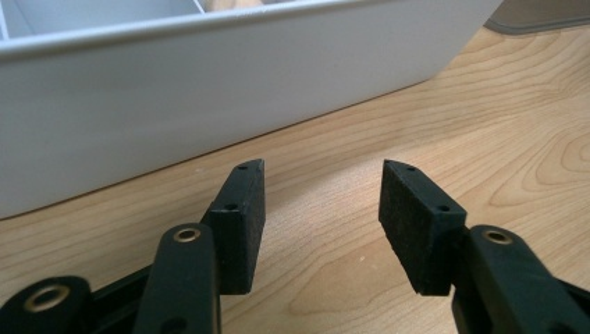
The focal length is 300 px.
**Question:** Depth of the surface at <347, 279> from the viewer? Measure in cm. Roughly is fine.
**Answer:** 13 cm

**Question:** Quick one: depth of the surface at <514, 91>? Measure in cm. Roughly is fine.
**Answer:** 23 cm

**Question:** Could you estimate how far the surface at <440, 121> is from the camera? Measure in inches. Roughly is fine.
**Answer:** 8 in

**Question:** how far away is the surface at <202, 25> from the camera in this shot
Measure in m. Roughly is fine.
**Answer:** 0.08 m

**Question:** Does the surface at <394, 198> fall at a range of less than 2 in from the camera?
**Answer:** no

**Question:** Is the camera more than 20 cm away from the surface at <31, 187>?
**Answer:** no

